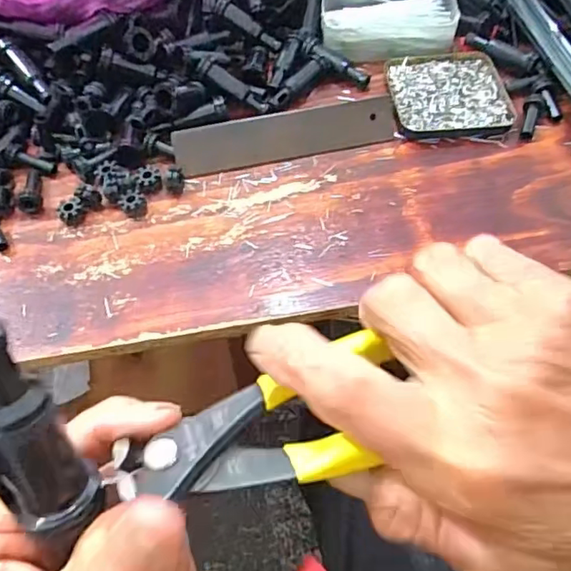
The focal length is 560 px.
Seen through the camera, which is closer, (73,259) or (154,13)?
(73,259)

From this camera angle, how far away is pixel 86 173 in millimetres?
439

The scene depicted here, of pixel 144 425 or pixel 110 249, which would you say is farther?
pixel 110 249

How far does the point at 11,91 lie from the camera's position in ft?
1.49

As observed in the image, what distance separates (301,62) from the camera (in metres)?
0.49

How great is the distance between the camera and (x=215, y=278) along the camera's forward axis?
397 mm

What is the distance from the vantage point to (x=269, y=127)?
451mm

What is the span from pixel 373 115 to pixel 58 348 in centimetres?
29.6

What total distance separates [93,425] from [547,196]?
0.38 m

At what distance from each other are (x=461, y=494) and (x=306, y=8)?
0.47 meters

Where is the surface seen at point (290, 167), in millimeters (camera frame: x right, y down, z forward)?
(4, -95, 450)

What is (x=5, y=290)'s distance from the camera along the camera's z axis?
39.4 centimetres

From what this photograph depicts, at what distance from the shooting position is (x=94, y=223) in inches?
16.74

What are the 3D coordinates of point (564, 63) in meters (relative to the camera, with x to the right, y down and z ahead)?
(0.233, -0.186, 0.464)

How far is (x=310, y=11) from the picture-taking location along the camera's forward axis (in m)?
0.51

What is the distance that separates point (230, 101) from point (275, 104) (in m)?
0.04

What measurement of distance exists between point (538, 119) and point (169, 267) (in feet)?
1.06

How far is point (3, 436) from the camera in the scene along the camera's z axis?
5.79 inches

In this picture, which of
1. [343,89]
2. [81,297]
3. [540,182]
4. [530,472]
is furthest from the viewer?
[343,89]

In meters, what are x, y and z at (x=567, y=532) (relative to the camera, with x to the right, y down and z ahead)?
(0.076, 0.067, 0.153)

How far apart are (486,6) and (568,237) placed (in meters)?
0.24

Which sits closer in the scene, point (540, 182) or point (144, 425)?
point (144, 425)

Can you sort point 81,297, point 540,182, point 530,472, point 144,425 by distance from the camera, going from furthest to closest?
point 540,182 → point 81,297 → point 144,425 → point 530,472
